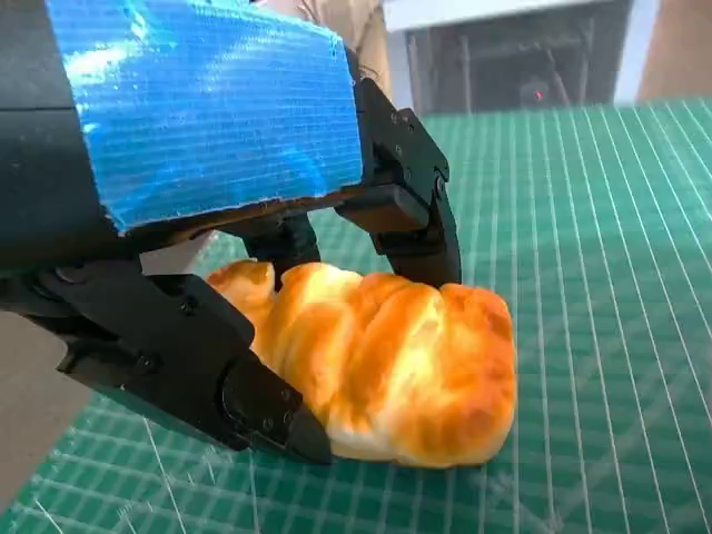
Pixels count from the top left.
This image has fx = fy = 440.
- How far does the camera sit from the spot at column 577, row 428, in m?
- 0.139 m
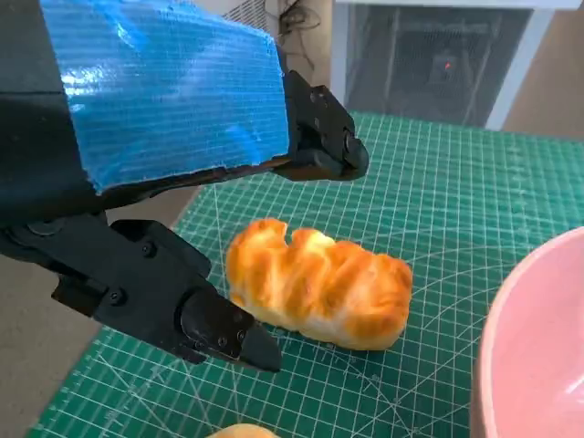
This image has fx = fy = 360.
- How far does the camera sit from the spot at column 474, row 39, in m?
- 1.069 m
